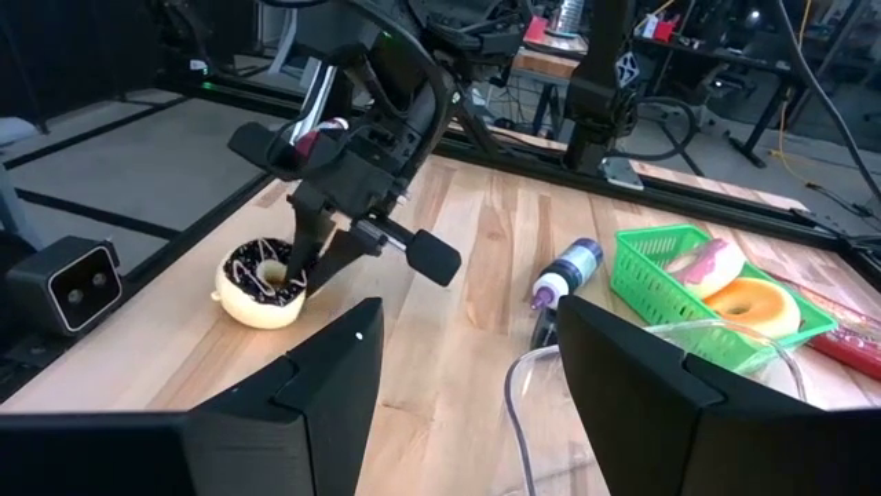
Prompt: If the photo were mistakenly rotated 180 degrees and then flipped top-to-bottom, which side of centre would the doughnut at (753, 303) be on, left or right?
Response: left

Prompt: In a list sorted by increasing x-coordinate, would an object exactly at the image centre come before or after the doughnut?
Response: before

